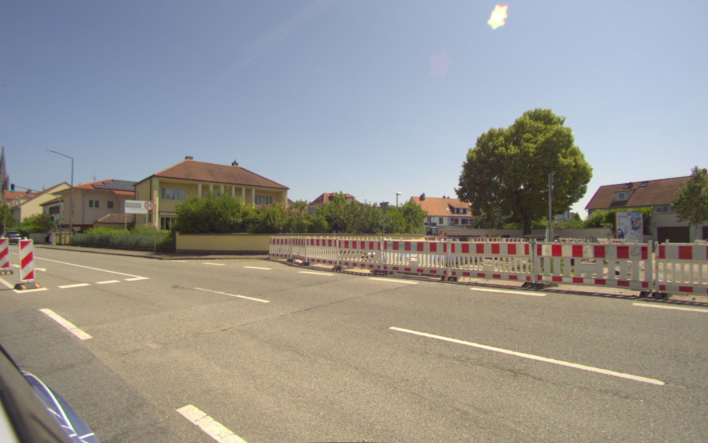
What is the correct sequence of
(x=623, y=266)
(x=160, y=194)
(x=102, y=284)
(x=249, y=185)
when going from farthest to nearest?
(x=249, y=185)
(x=160, y=194)
(x=623, y=266)
(x=102, y=284)

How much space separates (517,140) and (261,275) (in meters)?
30.3

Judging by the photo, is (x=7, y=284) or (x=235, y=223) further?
(x=235, y=223)

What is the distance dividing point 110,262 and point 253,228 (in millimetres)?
6866

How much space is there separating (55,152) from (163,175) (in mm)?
10820

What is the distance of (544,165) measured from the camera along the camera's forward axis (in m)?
30.7

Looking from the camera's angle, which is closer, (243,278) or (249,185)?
(243,278)

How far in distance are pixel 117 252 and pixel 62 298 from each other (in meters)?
18.5

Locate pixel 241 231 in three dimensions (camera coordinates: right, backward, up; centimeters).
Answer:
(-641, -2205, -64)

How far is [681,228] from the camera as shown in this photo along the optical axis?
31.3 metres

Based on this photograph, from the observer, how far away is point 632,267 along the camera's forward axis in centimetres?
1322

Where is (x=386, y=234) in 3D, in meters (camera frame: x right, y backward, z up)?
(2.37, -22.85, -0.83)

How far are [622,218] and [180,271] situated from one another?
34.0 meters

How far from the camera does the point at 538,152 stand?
101 ft

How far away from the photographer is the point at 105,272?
41.2ft

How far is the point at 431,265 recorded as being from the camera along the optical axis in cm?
1072

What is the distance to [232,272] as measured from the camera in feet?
40.5

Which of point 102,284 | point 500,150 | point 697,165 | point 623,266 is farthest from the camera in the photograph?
point 500,150

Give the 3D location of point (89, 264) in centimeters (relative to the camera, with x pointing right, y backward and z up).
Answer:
(-1140, -1621, -189)

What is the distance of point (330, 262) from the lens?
13218mm

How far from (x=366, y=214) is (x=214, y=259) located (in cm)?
899

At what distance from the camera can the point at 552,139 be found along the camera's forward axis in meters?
30.3
